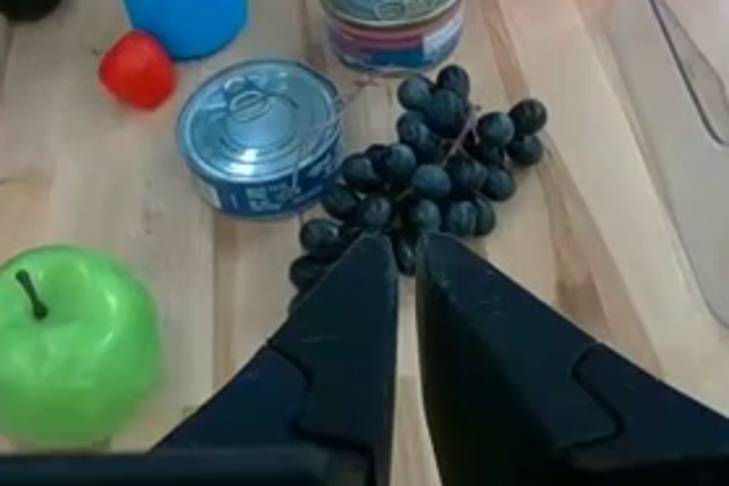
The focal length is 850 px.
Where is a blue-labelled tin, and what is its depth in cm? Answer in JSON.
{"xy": [257, 118], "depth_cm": 43.4}
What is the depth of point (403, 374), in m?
0.36
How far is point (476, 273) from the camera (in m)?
0.09
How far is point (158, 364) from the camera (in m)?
0.35
